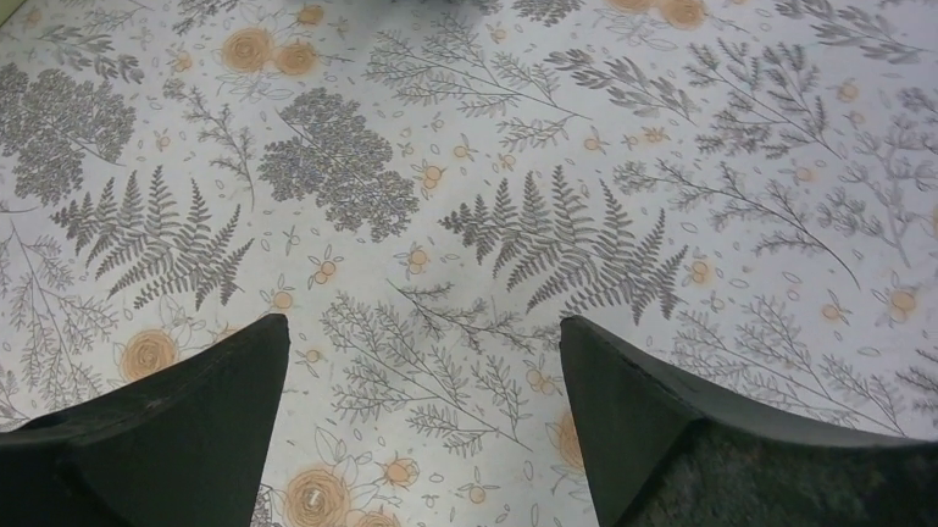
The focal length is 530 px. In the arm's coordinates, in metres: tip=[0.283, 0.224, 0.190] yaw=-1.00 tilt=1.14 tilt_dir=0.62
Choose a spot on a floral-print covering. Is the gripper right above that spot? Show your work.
Floral-print covering: at (620, 144)
Spot straight below the gripper: (456, 368)
Offset right in the image ≈ 0.112 m
Offset up in the image ≈ 0.147 m
Image right, in the arm's axes = (cos(yaw), sin(yaw)) = (cos(-1.00), sin(-1.00)) = (0.540, -0.841)
Image up, in the arm's axes = (-sin(yaw), cos(yaw)) = (0.841, 0.540)
Move = offset right × image right + offset up × image up = 0.112 × (0.540, -0.841) + 0.147 × (0.841, 0.540) = (0.184, -0.015) m
Goal = tip + move = (0.283, 0.224) + (0.184, -0.015) = (0.467, 0.209) m
Length of the move = √(0.184² + (-0.015)²) = 0.185 m
Lined up (within 0.02 m)? 0.185 ≥ 0.02, so no
